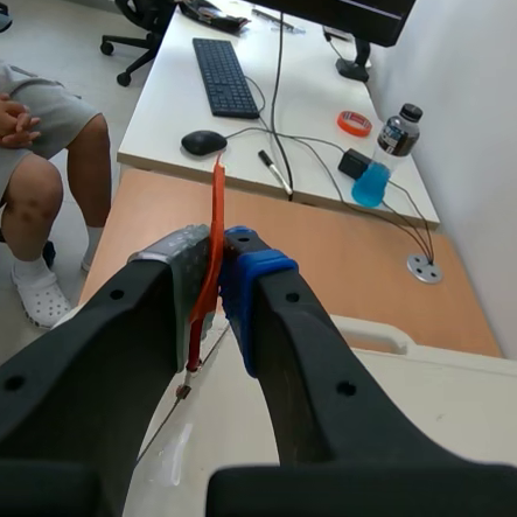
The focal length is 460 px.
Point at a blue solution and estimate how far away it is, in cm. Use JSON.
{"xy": [368, 190], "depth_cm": 94.2}
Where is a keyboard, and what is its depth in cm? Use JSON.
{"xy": [228, 91], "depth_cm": 110.1}
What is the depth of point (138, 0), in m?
2.130
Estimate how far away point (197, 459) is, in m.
0.322
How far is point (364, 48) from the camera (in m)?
1.406
